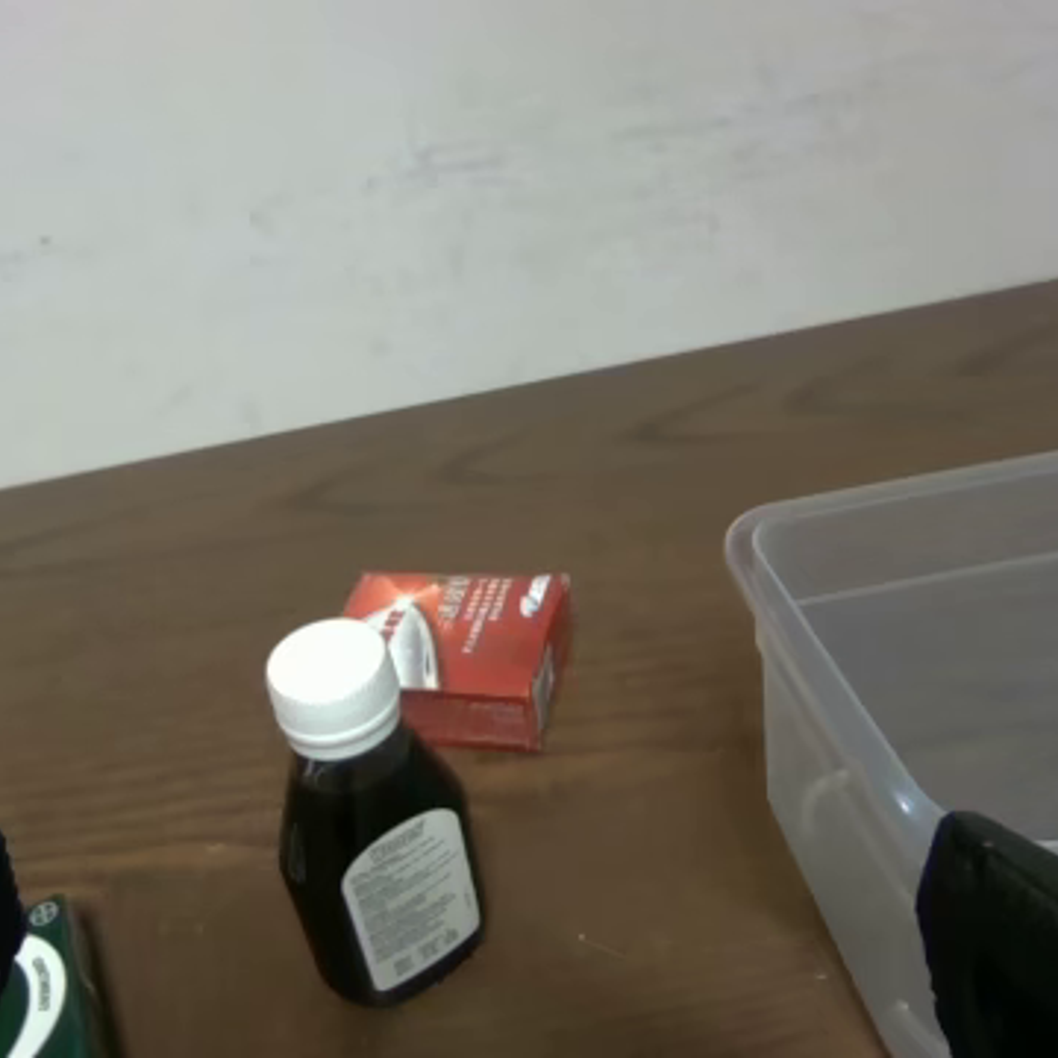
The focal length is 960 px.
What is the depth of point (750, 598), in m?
0.243
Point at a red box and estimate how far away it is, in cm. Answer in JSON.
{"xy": [474, 627], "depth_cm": 35.1}
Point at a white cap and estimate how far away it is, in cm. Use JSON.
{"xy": [330, 665], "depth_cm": 22.2}
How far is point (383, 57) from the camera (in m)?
0.507
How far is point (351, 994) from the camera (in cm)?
26.1
